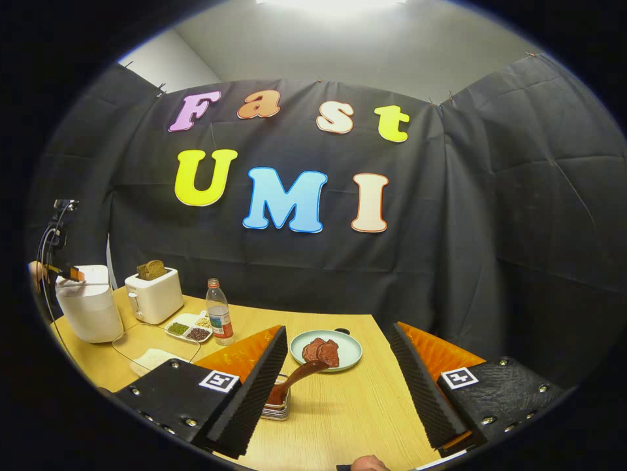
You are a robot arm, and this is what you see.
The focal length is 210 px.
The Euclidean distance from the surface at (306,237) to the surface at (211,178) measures 23.2 inches.
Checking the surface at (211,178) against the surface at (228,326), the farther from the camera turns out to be the surface at (211,178).
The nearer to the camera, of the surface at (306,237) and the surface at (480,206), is the surface at (480,206).
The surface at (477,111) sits 23.6 inches from the camera.
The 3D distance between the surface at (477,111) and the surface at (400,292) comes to 44.3 inches.
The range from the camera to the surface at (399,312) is 34.2 inches.
